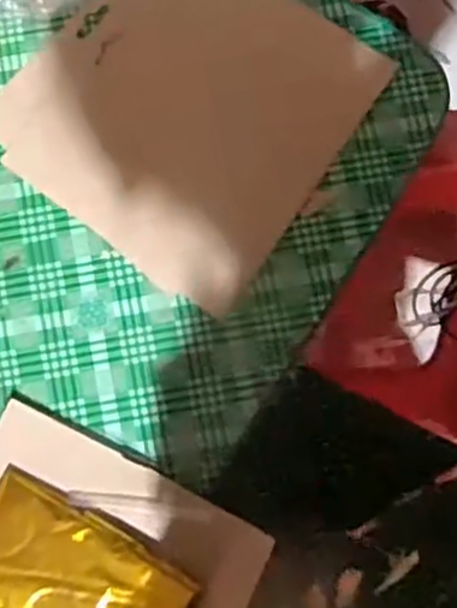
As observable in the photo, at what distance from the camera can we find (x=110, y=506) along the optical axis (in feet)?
1.383

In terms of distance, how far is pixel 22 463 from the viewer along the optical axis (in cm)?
41.8

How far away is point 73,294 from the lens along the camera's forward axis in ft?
1.393

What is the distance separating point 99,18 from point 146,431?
0.254 meters

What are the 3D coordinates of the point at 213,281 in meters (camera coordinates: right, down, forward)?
(-0.010, -0.015, 0.429)

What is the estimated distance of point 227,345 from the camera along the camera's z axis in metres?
0.432

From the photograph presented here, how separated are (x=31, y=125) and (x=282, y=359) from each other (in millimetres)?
206

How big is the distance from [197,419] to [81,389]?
0.069 m

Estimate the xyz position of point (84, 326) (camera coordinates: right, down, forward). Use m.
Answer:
(-0.085, 0.011, 0.424)

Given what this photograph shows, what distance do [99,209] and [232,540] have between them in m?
0.197

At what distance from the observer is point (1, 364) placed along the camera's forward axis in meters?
0.420

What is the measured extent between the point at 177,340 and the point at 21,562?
14.4 centimetres

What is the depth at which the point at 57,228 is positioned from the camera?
0.425 m

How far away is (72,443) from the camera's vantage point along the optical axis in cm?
42.0

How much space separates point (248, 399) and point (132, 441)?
0.070m

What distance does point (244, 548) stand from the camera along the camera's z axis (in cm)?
41.4

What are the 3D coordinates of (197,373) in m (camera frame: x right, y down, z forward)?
(-0.019, 0.038, 0.431)

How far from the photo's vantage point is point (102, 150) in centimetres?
42.7
